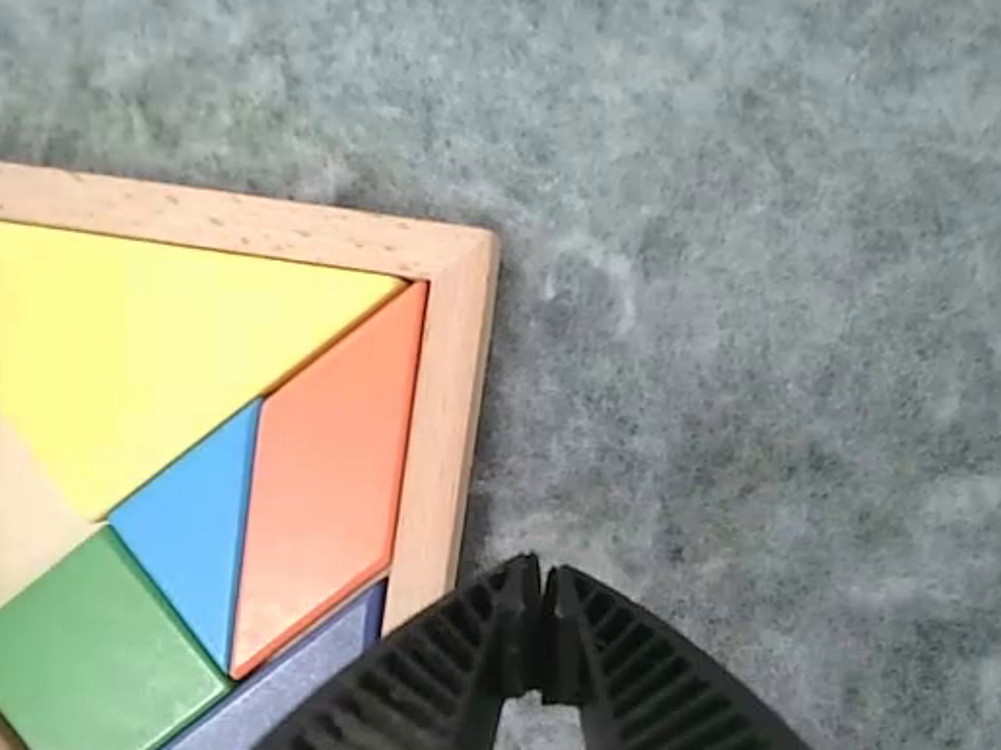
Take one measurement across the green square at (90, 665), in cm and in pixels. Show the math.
Actual span ≈ 3.5 cm
Opposite edges: (29, 587), (153, 746)
Apparent span = √((153 - 29)² + (746 - 587)²) = 202 px
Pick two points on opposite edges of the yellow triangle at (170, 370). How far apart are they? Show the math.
Actual span ≈ 3.8 cm
Opposite edges: (156, 470), (187, 249)
Apparent span = √((187 - 156)² + (470 - 249)²) = 223 px
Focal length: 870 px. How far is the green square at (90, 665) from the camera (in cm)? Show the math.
Distance from the camera = focal length · actual span / apparent span = 870 · 3.5 / 202 = 15.1 cm
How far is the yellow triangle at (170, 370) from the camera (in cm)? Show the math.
Distance from the camera = focal length · actual span / apparent span = 870 · 3.8 / 223 = 14.8 cm
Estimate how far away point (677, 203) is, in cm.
15.4
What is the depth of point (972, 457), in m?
0.15
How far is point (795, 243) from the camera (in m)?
0.15
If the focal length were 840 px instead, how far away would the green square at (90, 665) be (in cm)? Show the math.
Distance from the camera = focal length · actual span / apparent span = 840 · 3.5 / 202 = 14.6 cm
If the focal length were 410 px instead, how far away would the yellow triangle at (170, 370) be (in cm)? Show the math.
Distance from the camera = focal length · actual span / apparent span = 410 · 3.8 / 223 = 7.0 cm
